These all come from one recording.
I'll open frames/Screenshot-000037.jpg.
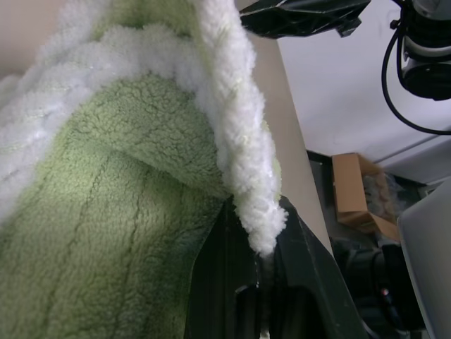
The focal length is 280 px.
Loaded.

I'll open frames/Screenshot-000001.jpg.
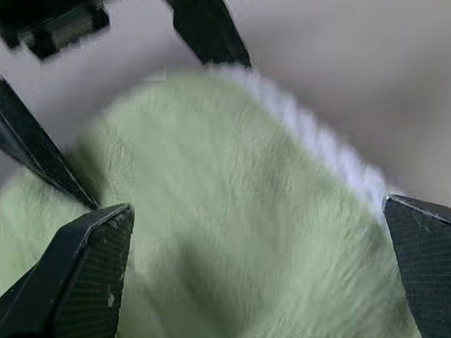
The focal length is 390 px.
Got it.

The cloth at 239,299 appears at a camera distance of 99 millimetres.
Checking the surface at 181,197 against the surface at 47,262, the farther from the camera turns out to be the surface at 181,197.
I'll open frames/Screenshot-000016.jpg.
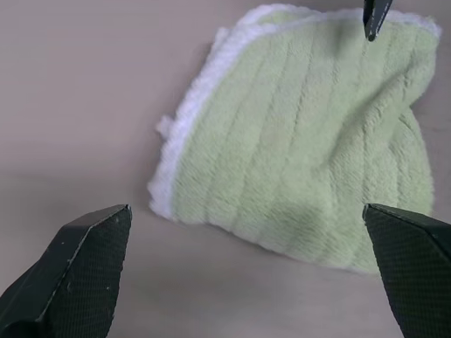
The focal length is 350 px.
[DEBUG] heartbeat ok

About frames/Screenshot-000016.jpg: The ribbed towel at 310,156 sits 172 millimetres from the camera.
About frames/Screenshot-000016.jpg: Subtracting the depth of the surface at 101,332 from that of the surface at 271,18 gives 146 millimetres.
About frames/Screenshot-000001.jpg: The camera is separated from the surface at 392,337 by 87 millimetres.
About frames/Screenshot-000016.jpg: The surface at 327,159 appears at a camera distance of 172 millimetres.
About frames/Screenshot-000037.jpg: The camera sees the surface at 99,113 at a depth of 77 millimetres.
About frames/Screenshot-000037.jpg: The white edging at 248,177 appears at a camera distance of 61 millimetres.
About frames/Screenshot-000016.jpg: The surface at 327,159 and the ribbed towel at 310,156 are 9 millimetres apart.
